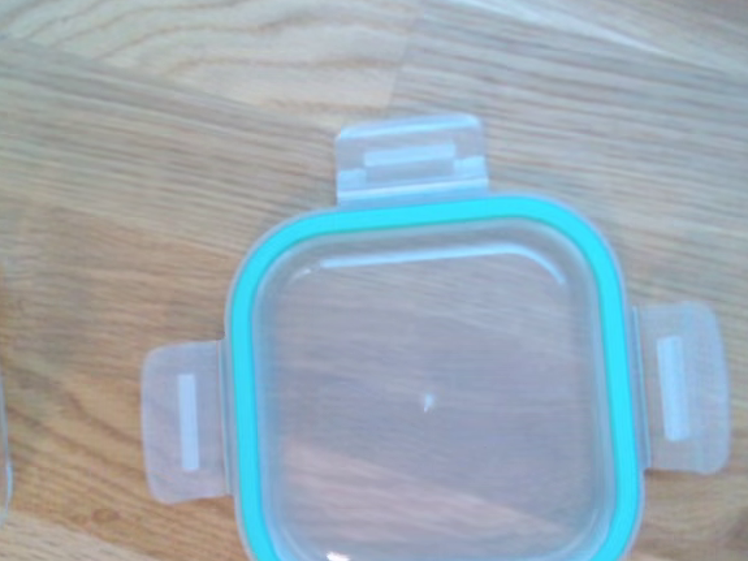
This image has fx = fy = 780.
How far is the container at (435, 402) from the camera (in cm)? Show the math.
Real size ≈ 14.8 cm
Opposite edges: (249, 254), (622, 557)
Size in the image = sqrt((622 - 249)^2 + (557 - 254)^2) = 481 px
Distance = focal length * real size / size in the image = 780 * 14.8 / 481 = 24.0 cm
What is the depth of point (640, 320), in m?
0.245
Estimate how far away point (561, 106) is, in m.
0.256
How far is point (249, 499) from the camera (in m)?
0.247
